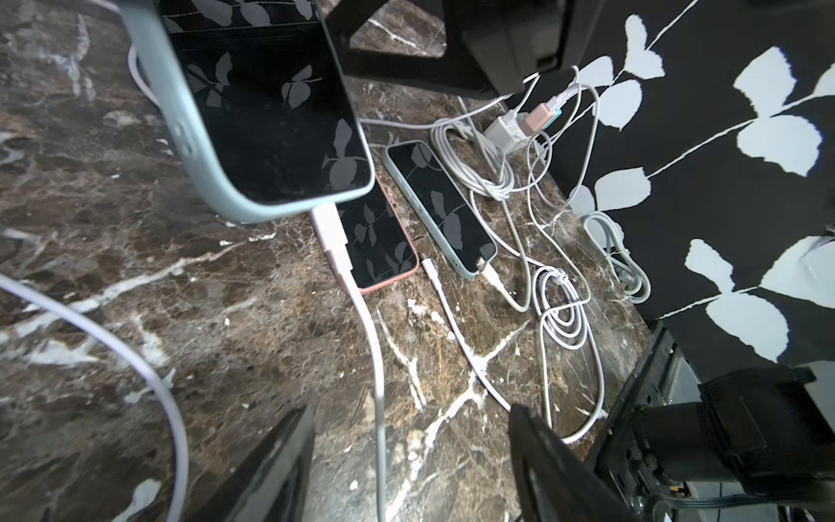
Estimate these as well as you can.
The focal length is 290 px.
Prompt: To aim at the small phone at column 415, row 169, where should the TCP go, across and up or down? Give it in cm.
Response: 0.6 cm to the right; 2.3 cm up

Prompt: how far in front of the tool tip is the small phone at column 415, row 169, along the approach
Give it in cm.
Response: about 25.1 cm

